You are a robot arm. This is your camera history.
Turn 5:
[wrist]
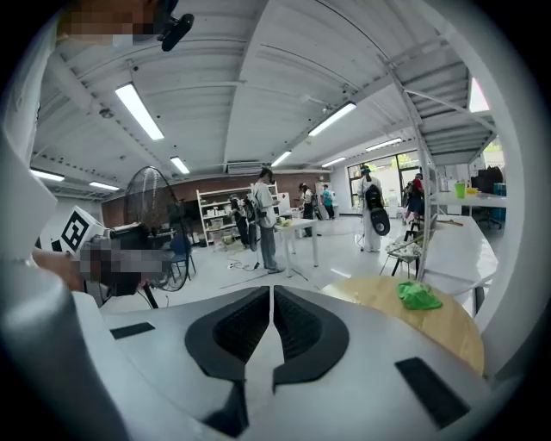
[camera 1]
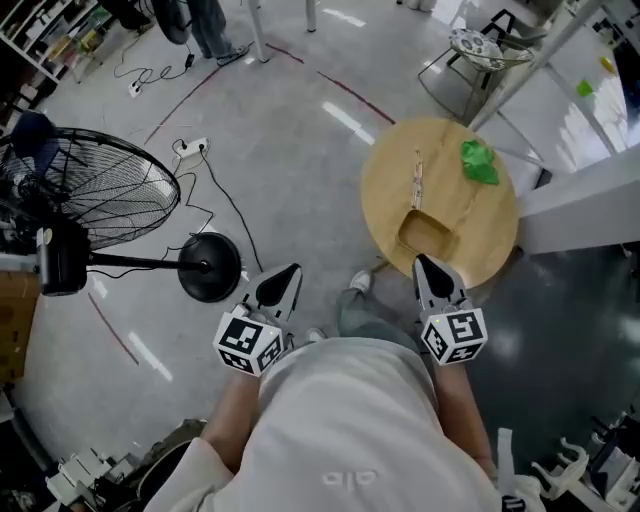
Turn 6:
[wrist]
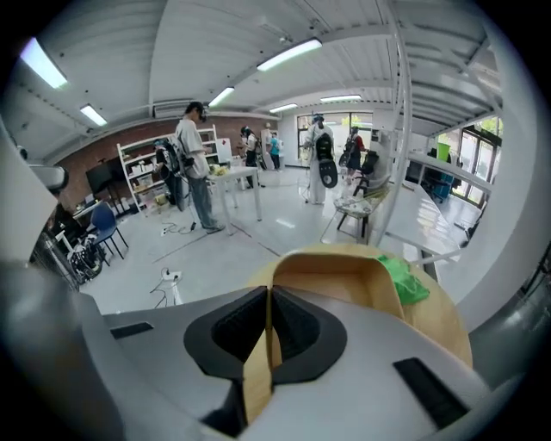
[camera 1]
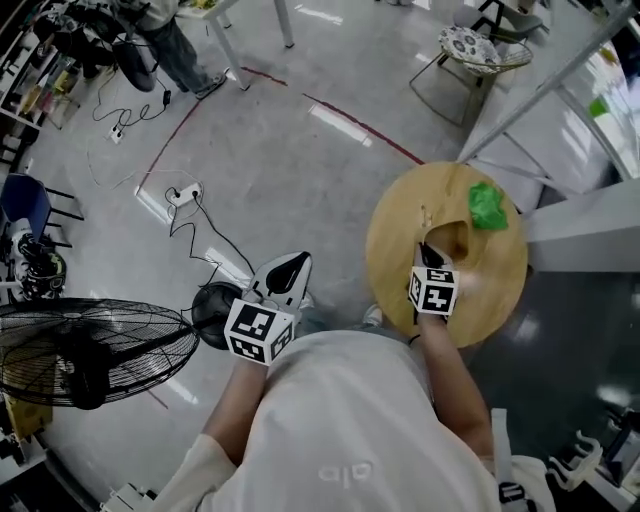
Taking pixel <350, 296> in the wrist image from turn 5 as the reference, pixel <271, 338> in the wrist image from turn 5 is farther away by 53 cm.
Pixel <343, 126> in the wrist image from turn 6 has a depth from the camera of 418 cm.
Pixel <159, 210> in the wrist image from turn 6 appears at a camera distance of 270 cm.
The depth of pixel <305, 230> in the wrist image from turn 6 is 174 cm.
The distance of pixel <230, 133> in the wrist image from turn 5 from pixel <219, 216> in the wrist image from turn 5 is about 295 cm.
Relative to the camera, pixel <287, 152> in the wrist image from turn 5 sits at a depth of 357 cm.
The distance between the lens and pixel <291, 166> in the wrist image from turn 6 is 628 cm.
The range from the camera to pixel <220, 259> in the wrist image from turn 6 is 134 cm.
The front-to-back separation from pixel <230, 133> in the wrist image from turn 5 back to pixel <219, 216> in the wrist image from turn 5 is 217 cm.
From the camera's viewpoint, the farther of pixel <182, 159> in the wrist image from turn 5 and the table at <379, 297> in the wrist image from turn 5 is pixel <182, 159> in the wrist image from turn 5.
